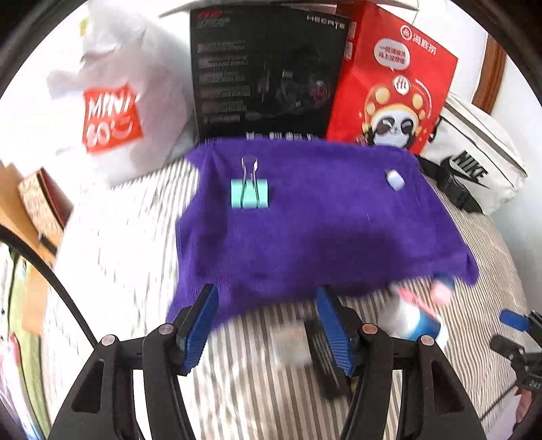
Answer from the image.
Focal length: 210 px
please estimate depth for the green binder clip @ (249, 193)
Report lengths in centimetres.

roughly 22.9 cm

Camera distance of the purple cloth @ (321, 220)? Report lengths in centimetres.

roughly 23.0 cm

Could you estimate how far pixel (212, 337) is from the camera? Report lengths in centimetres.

roughly 15.9 cm

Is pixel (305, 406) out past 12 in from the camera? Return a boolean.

false

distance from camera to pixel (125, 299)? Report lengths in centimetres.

roughly 16.8 cm

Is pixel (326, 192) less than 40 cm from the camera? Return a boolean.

true

